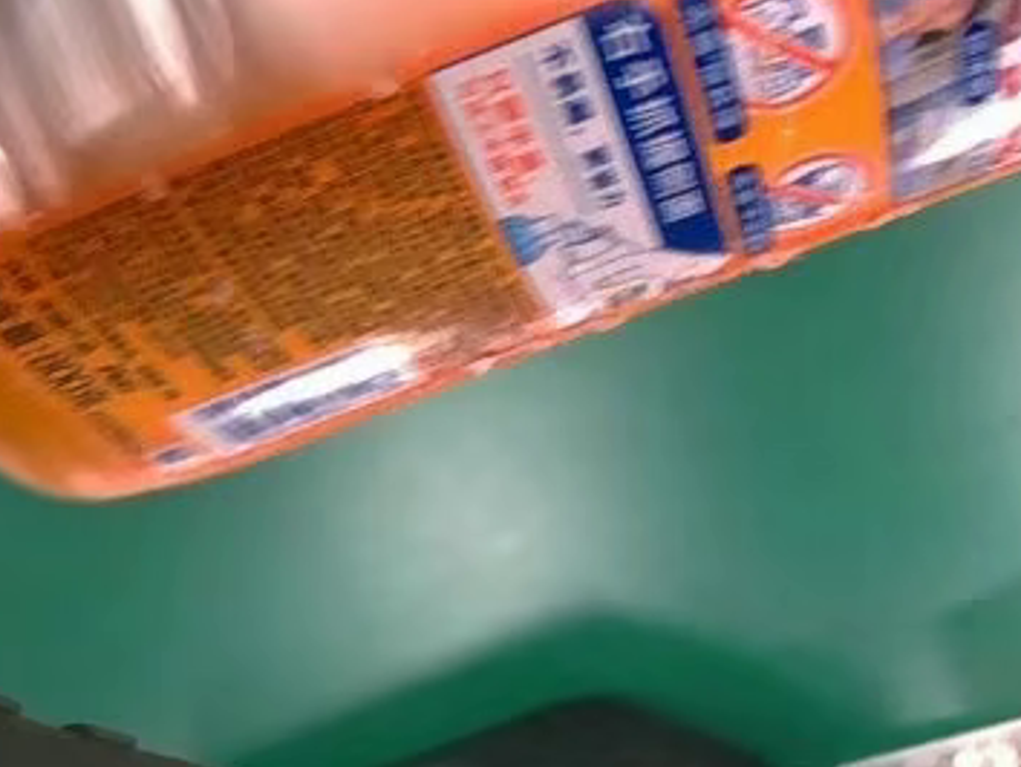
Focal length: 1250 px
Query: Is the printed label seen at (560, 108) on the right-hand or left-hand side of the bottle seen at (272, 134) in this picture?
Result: right
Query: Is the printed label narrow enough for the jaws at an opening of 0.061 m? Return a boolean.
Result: true
